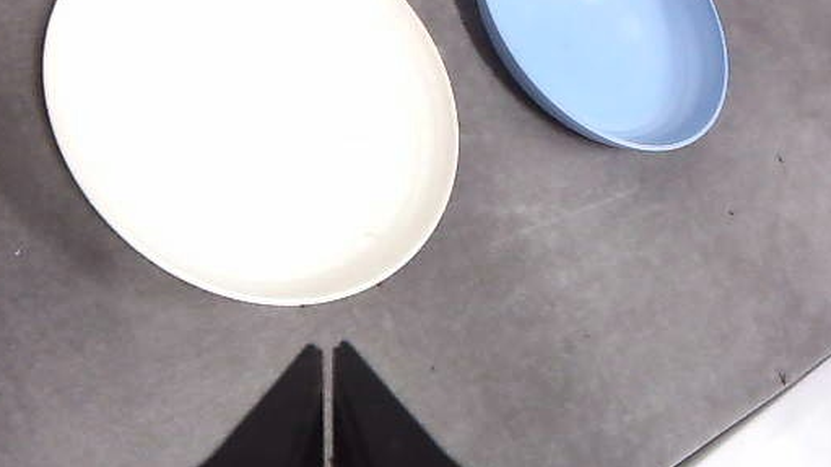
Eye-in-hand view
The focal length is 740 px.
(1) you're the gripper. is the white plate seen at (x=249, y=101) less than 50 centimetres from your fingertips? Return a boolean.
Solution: True
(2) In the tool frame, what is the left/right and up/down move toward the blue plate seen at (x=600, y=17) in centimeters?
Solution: Right: 18.2 centimetres, up: 0.4 centimetres
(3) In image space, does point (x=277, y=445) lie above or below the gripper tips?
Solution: Below
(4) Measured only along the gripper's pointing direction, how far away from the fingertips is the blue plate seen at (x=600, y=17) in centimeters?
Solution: 40.3 centimetres
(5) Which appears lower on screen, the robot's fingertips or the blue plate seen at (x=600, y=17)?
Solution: The robot's fingertips
